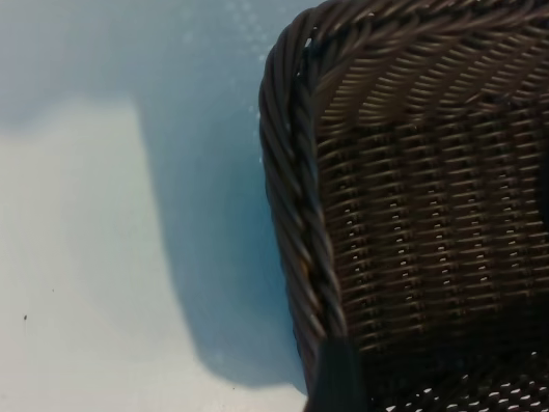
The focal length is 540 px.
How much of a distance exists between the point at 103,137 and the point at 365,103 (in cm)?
11.8

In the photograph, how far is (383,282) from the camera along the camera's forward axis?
0.881 feet

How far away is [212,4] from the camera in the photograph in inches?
10.03

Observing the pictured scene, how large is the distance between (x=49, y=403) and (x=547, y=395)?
23.8cm

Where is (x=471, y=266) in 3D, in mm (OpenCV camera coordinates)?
(102, 31, 282)

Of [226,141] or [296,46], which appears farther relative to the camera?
[226,141]

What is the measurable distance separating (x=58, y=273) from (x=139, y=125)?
7.4 cm

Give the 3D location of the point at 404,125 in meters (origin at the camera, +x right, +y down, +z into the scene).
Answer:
(0.063, -0.040, 0.264)

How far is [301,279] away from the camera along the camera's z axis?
0.174 metres

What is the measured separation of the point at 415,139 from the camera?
0.267 meters

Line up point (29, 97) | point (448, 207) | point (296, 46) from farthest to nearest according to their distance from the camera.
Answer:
point (448, 207), point (29, 97), point (296, 46)

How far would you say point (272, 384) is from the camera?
26.8 centimetres

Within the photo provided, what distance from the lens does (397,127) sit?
263 mm

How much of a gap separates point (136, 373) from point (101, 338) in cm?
2.3

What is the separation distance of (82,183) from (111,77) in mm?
49

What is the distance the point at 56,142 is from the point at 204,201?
0.070 metres

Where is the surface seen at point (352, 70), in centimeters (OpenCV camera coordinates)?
(2.9, -5.1, 20.3)

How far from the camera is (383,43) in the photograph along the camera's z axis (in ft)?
0.617

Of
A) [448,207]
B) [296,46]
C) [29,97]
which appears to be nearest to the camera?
[296,46]

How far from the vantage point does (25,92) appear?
22.6 centimetres

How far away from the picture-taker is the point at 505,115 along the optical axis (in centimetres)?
27.9

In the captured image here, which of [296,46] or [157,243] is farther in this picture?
[157,243]

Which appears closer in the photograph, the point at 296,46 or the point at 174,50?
the point at 296,46
